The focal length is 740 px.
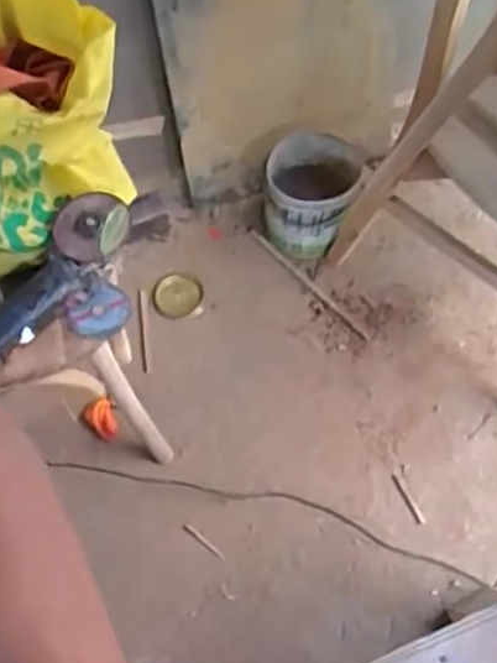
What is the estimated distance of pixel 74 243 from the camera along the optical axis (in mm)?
928

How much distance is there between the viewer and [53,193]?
98.0 centimetres

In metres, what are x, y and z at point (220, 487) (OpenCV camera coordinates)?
(-0.051, 0.287, 1.342)

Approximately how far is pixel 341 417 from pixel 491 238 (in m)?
0.531

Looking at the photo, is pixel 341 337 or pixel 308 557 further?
pixel 341 337

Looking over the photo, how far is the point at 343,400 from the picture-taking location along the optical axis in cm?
143.6

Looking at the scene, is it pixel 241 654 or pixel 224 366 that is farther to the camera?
pixel 224 366

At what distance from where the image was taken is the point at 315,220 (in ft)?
4.791

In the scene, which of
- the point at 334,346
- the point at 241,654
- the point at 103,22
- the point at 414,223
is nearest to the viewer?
the point at 103,22

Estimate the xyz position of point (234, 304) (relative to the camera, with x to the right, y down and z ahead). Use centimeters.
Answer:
(-3.0, -5.4, 155.4)

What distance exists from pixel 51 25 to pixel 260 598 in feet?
3.077

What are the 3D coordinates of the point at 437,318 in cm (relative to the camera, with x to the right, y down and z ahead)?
(38.8, -2.5, 153.7)

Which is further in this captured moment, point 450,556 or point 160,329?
point 160,329

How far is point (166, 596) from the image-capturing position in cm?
125.8

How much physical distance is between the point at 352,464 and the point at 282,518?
0.170 meters

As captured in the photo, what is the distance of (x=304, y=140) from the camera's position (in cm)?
152.0

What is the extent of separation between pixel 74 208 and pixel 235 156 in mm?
705

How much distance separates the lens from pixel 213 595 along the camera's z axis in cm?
126.7

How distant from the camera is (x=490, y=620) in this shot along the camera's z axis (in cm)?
80.0

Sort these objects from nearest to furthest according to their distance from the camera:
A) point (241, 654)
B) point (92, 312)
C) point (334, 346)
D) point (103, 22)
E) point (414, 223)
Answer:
point (103, 22), point (92, 312), point (241, 654), point (414, 223), point (334, 346)

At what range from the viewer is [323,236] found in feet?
4.926

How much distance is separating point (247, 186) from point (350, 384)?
0.508 meters

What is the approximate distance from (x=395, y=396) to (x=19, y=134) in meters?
0.881
